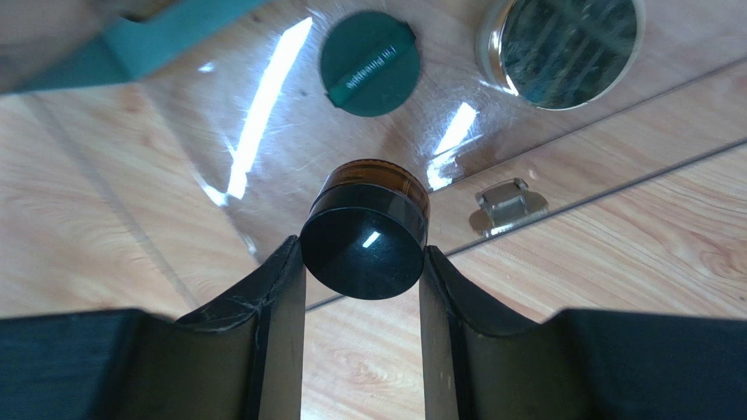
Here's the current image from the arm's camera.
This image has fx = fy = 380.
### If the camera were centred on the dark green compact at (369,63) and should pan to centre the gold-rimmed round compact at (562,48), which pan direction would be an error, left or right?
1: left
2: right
1

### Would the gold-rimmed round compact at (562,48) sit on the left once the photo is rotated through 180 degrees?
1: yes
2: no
1

